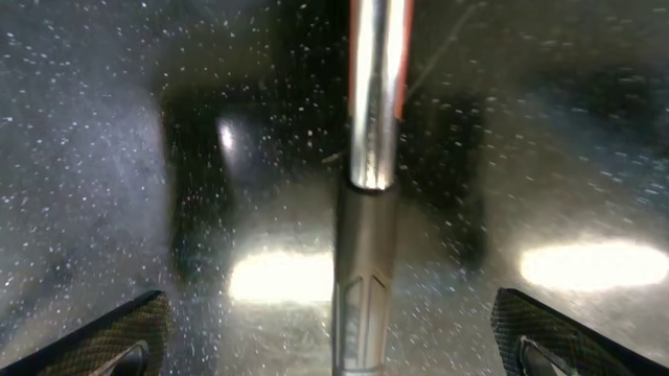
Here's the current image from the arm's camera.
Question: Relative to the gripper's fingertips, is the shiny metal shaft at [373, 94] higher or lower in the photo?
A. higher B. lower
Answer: A

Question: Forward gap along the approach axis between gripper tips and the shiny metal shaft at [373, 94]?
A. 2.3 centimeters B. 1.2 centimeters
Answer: B

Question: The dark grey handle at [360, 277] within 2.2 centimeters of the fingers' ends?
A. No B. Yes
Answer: B

